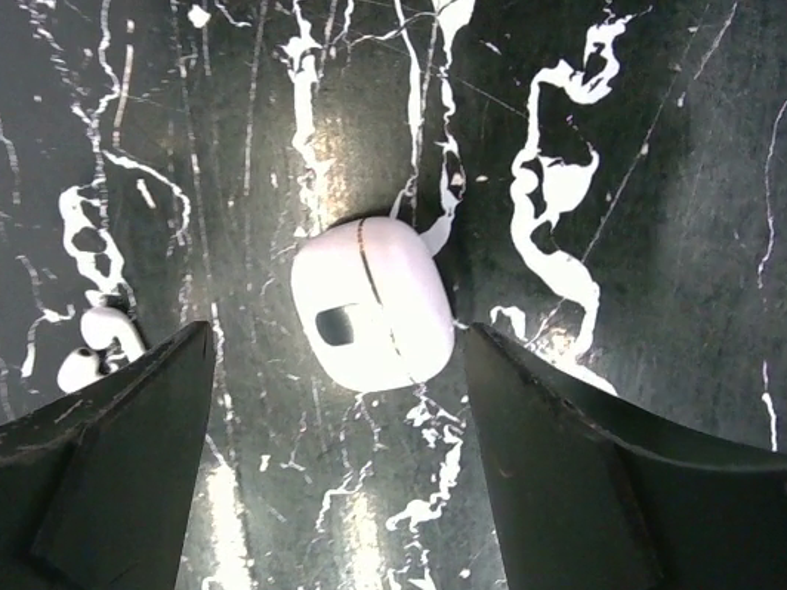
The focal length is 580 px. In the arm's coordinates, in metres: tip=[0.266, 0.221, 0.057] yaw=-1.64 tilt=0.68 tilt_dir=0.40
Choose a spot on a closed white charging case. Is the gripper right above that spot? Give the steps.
Closed white charging case: at (373, 302)
Where the gripper would land: (361, 307)
Offset right in the picture ~ 0.003 m
Offset up in the picture ~ 0.002 m
Picture right, in the arm's axes = (cos(yaw), sin(yaw)) = (cos(-1.64), sin(-1.64)) = (-0.069, -0.998)
Picture up, in the arm's axes = (-sin(yaw), cos(yaw)) = (0.998, -0.069)
Move = offset right * picture right + offset up * picture up = 0.003 * (-0.069, -0.998) + 0.002 * (0.998, -0.069) = (0.002, -0.003) m
Target = tip + move = (0.266, 0.221) + (0.002, -0.003) = (0.268, 0.218) m
Length of the move = sqrt(0.002**2 + (-0.003)**2) = 0.004 m
Lined up (within 0.02 m)? 0.004 < 0.02, so yes
